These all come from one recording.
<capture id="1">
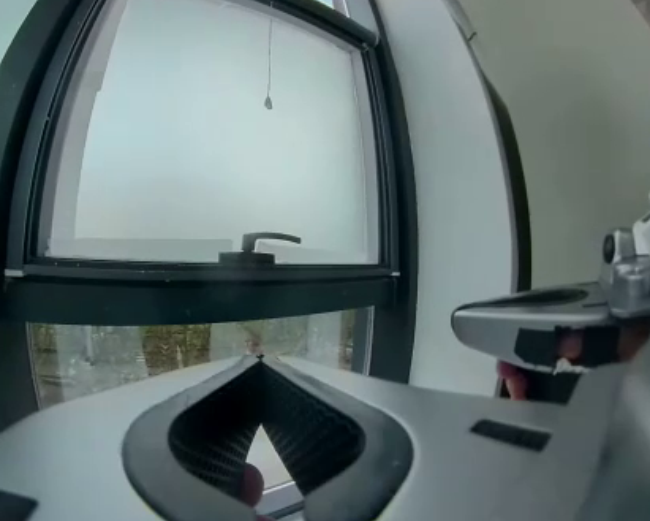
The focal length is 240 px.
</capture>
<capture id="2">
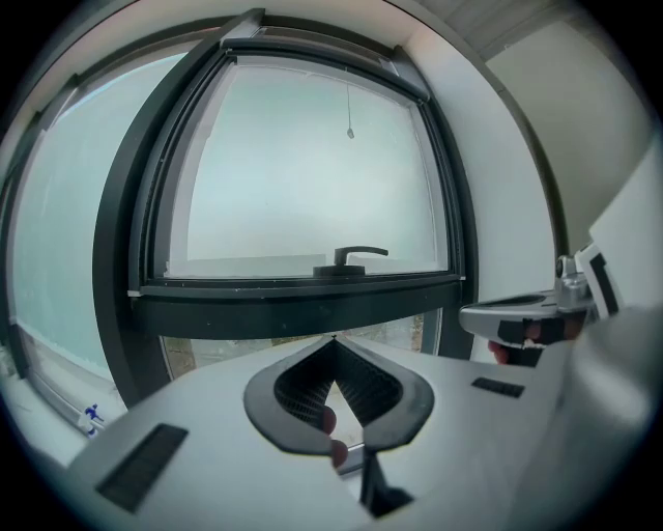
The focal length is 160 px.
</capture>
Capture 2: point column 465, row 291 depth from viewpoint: 16.8 inches
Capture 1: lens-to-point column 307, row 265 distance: 20.5 inches
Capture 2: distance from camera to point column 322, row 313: 11.6 inches
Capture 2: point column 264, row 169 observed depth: 12.7 inches
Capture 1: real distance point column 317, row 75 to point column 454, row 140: 17.3 inches
